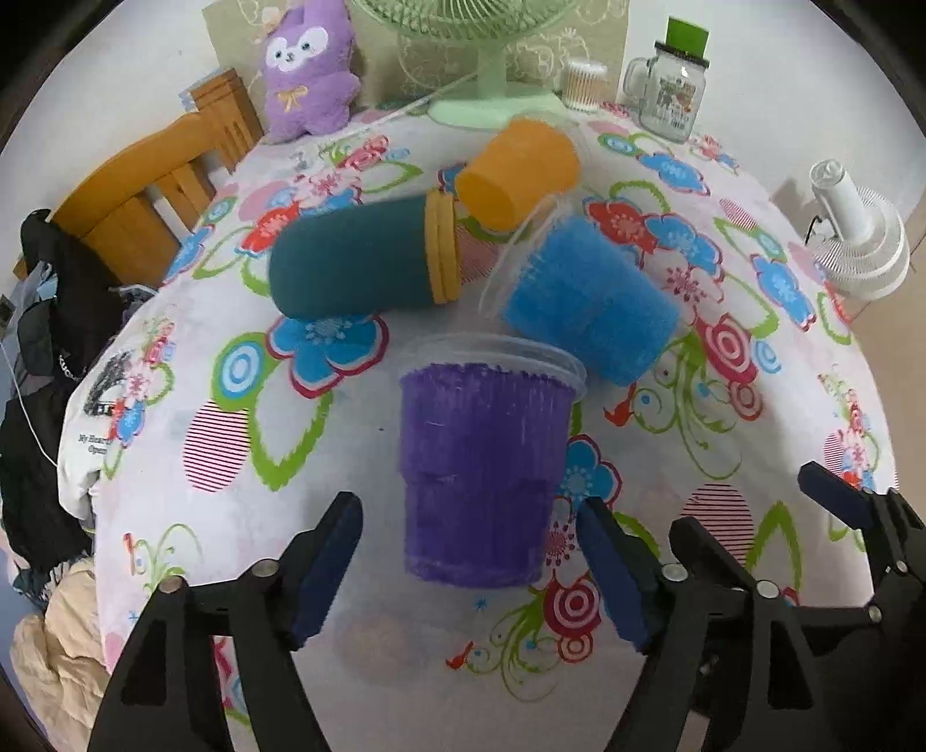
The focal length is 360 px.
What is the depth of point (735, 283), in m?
0.21
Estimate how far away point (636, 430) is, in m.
0.17
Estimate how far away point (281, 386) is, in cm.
19.3
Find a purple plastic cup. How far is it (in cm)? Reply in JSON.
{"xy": [487, 403], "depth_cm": 10.9}
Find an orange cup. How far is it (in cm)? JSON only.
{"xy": [532, 160], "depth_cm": 19.1}
